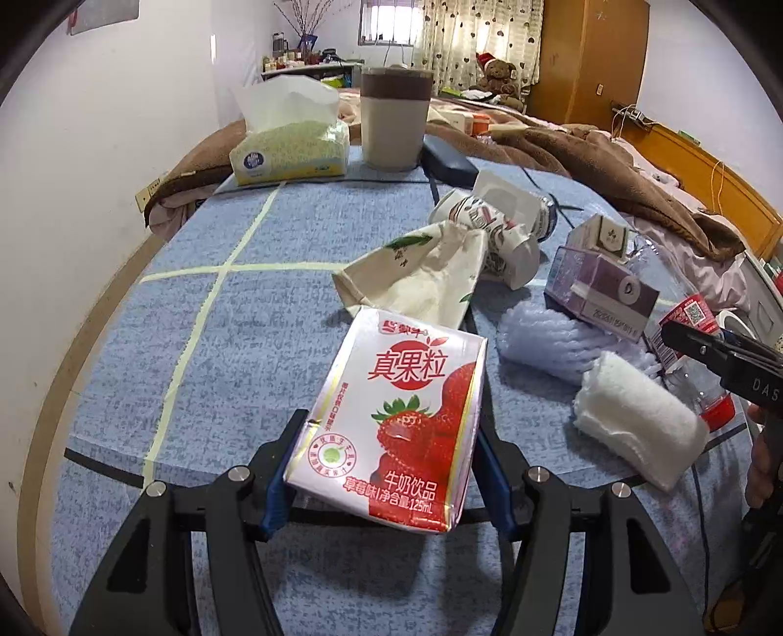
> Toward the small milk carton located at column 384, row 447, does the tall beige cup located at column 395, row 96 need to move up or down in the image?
down
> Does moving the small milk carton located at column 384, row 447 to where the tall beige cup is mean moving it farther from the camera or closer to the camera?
farther
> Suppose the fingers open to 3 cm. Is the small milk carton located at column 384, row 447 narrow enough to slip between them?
Nope.
